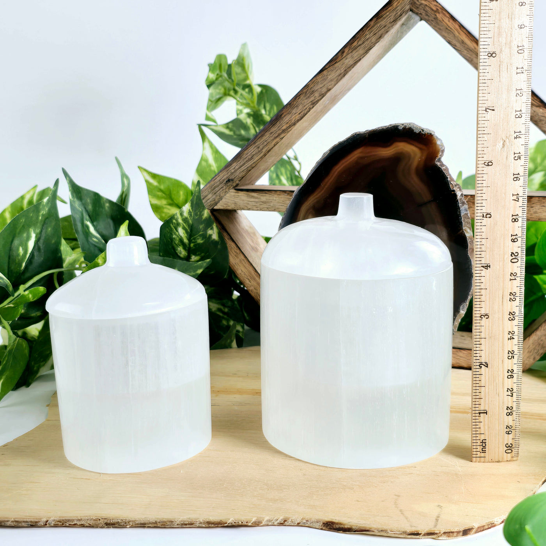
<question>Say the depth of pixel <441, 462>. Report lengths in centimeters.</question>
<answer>45.8 cm</answer>
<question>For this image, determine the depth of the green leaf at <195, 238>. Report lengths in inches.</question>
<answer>22.5 in</answer>
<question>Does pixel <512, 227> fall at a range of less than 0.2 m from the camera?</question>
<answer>No</answer>
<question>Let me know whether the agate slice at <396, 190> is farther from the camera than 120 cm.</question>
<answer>No</answer>
